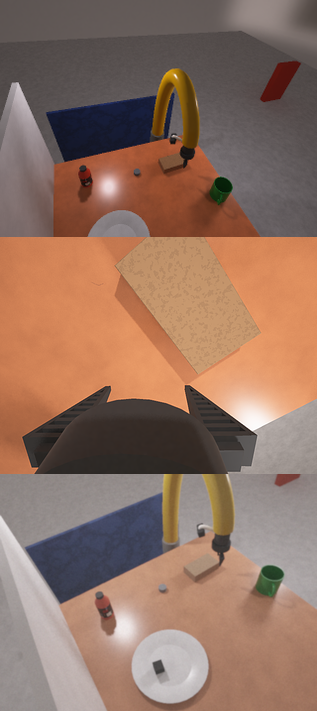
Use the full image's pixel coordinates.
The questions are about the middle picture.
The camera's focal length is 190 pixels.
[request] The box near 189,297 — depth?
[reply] 18.2 centimetres.
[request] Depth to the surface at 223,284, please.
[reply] 17.8 centimetres.
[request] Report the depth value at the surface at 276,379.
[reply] 25.5 centimetres.
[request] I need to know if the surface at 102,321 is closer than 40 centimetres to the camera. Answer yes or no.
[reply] Yes.
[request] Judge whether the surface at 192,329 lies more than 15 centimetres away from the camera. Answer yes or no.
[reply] Yes.
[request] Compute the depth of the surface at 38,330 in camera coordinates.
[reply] 23.4 centimetres.
